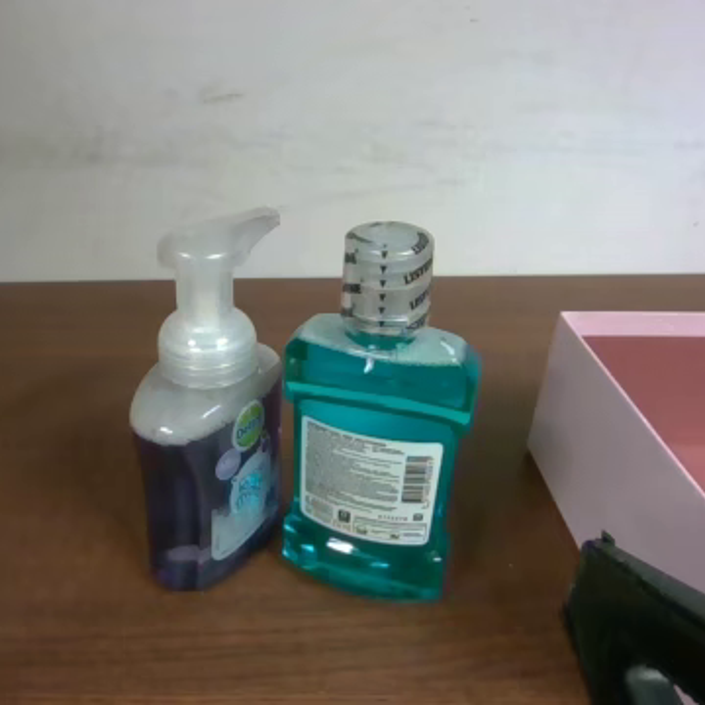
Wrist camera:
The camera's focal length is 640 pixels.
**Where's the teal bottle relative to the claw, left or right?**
Right.

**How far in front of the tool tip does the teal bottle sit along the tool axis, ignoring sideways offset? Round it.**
14 cm.

